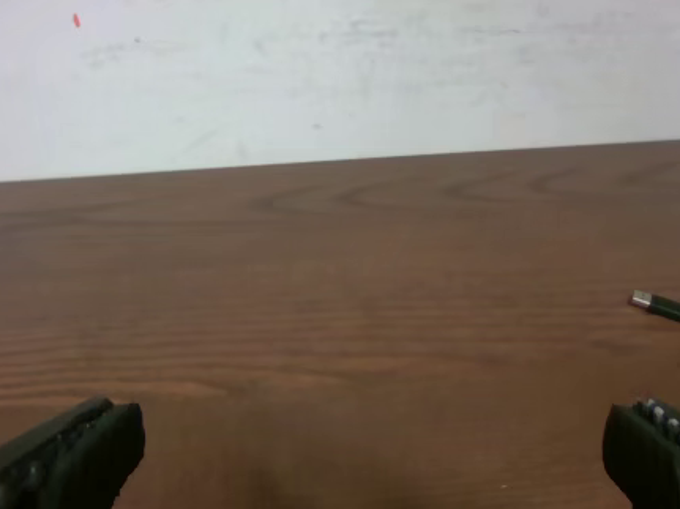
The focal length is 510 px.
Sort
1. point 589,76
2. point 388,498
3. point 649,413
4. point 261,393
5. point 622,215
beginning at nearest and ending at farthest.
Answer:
point 649,413 → point 388,498 → point 261,393 → point 622,215 → point 589,76

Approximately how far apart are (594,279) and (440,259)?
123mm

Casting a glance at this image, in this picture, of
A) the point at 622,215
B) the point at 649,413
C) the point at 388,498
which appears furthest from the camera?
the point at 622,215

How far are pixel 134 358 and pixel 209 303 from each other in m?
0.067

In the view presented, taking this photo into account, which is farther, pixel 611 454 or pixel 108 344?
pixel 108 344

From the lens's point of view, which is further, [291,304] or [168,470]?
[291,304]

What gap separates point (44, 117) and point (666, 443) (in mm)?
642

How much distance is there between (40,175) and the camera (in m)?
0.604

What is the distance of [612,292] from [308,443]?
0.257 metres

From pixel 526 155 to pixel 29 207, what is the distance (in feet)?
1.815

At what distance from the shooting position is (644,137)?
0.622 metres

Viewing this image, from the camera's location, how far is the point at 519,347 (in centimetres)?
33.8

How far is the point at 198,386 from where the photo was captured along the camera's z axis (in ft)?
1.076

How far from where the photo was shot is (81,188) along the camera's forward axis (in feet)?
1.923

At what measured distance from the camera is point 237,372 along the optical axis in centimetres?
33.6

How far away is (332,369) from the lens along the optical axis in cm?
33.3

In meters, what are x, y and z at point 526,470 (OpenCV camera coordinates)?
(0.098, 0.114, 0.263)

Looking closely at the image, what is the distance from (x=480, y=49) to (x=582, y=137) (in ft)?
0.591

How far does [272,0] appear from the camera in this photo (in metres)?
0.520

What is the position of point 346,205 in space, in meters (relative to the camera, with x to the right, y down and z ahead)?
(0.007, -0.050, 0.520)

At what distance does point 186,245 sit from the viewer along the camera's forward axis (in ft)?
1.547

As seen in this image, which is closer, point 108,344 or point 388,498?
point 388,498

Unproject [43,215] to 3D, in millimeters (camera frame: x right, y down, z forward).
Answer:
(-298, -40, 536)
